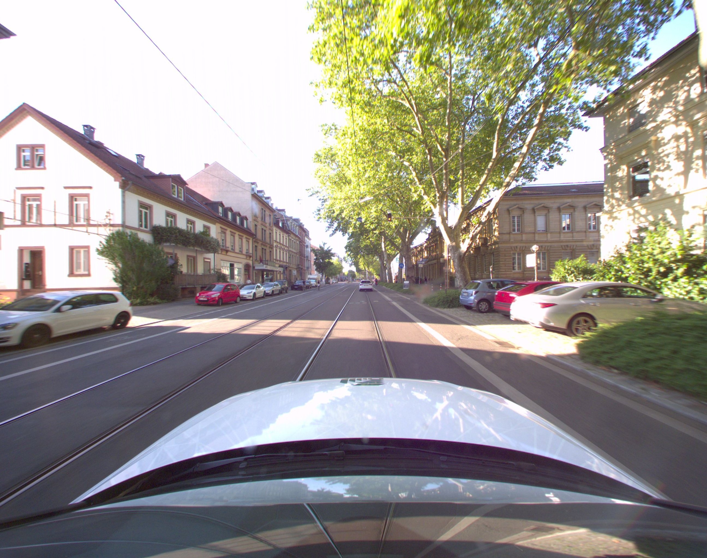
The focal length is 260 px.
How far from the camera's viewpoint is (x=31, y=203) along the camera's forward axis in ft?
57.0

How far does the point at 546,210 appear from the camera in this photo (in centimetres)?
2947

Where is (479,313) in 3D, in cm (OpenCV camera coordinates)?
(525, 154, 1147)

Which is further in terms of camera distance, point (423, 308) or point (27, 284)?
point (27, 284)

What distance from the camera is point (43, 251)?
17.7 meters

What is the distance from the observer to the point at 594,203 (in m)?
29.0

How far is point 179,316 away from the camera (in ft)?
44.1

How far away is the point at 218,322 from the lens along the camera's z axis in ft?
33.2

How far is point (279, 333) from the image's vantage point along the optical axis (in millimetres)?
7462

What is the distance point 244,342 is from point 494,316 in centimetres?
907

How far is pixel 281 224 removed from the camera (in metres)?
56.2

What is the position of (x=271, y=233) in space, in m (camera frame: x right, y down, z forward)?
(-16.13, -8.01, 49.01)

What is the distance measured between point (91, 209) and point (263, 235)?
27616 millimetres

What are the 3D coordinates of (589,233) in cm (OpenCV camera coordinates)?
(2545, -478, 2915)

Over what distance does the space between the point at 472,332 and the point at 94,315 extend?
1237 cm

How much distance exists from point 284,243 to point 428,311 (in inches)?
1958

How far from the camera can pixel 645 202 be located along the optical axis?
49.5ft

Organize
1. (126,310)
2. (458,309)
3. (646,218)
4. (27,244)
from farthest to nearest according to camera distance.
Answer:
1. (27,244)
2. (646,218)
3. (458,309)
4. (126,310)

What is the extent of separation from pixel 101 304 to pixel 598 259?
2214 centimetres

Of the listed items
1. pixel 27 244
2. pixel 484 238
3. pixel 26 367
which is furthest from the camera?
pixel 484 238

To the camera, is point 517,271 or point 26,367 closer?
point 26,367

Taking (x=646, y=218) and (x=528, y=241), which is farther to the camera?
(x=528, y=241)

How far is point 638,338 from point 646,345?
0.75 feet
